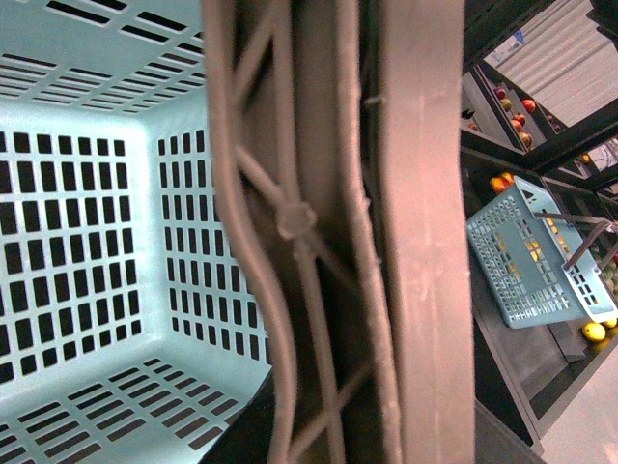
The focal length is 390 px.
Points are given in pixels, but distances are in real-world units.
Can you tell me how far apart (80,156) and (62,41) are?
126 mm

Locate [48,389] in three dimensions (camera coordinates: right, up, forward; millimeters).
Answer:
(-183, -106, 268)

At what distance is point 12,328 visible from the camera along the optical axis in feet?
0.84

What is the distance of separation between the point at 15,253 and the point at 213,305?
137 millimetres

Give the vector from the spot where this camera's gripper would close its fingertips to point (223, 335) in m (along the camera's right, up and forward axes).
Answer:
(-0.078, -0.059, 0.201)

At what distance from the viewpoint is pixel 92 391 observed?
276 millimetres

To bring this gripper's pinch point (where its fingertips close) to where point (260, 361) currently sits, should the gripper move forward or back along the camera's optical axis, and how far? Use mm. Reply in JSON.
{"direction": "forward", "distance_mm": 184}

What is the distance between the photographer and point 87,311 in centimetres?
29.5

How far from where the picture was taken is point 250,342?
0.953 feet

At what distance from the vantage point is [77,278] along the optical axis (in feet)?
0.95

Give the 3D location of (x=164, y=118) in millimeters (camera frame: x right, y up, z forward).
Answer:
(-111, 91, 295)

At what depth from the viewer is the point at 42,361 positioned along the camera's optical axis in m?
0.27

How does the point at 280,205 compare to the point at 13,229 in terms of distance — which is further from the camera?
the point at 13,229

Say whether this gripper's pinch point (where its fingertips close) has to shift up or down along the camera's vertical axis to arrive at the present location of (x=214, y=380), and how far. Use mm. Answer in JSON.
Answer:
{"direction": "down", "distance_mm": 93}

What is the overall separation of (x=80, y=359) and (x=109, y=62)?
0.700ft

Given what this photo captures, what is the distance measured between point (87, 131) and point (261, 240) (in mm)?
276

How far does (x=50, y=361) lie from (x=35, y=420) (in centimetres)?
4.6

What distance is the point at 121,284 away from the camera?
0.32m

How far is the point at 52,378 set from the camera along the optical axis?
27.3 centimetres

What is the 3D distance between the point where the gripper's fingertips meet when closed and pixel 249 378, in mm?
214

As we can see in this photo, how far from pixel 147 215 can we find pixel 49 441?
17.0cm

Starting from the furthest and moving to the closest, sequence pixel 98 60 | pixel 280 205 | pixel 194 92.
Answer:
pixel 194 92
pixel 98 60
pixel 280 205

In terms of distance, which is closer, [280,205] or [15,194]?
[280,205]

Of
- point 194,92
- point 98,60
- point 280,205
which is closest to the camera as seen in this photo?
point 280,205

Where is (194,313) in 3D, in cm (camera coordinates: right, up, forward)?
(-9.4, -6.3, 31.5)

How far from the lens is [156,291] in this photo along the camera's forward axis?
32.8 cm

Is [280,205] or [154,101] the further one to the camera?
[154,101]
